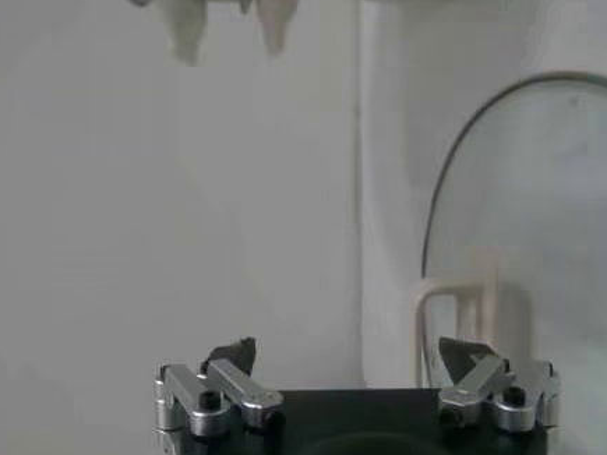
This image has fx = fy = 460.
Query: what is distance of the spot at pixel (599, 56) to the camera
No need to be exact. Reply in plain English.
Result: Somewhere near 19 cm.
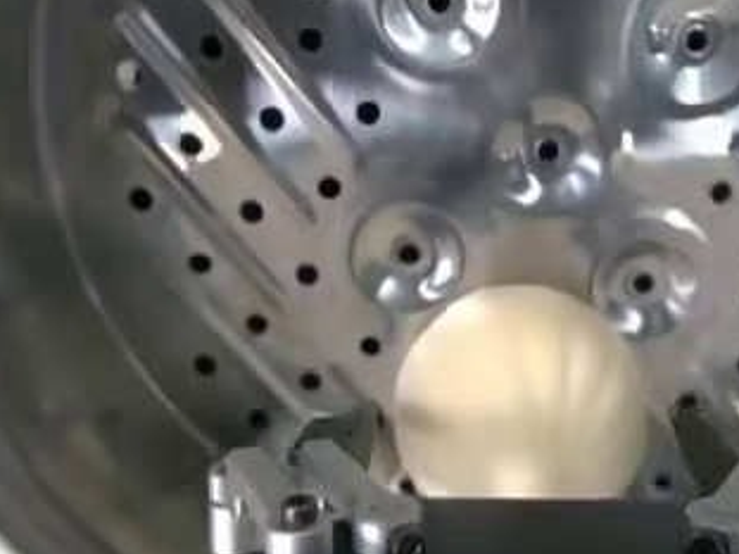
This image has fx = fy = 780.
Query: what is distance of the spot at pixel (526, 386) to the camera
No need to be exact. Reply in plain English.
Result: Somewhere near 23 cm.
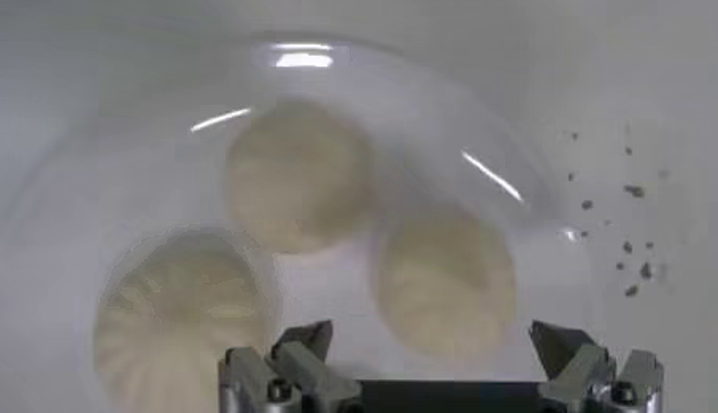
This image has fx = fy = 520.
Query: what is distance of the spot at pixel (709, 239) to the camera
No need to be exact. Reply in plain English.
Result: Somewhere near 35 cm.
